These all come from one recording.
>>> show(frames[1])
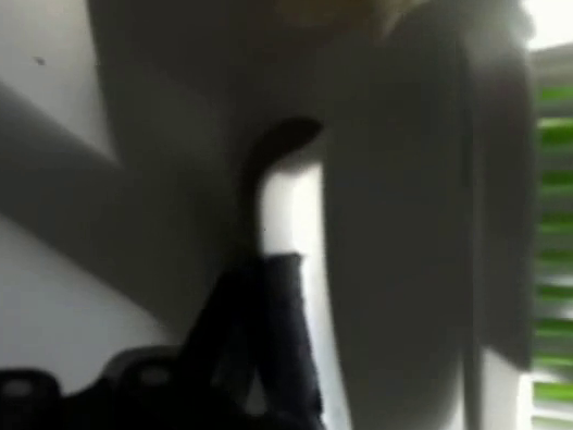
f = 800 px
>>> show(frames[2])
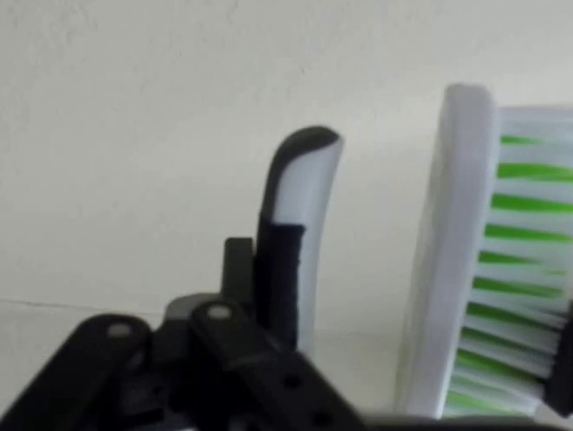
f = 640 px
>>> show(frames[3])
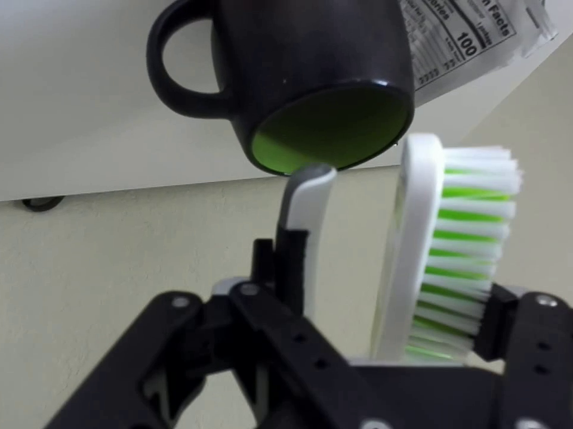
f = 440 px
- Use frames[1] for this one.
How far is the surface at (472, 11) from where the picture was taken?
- I'd say 138 millimeters.
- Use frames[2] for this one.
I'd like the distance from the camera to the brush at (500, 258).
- Close to 140 millimeters.
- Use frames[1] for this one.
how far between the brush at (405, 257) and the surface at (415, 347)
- They're about 21 millimeters apart.
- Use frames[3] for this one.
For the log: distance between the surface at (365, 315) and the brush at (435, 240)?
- About 366 millimeters apart.
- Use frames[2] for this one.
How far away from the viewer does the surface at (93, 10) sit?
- 392 millimeters from the camera.
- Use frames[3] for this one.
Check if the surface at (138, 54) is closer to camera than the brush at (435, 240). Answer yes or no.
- No.
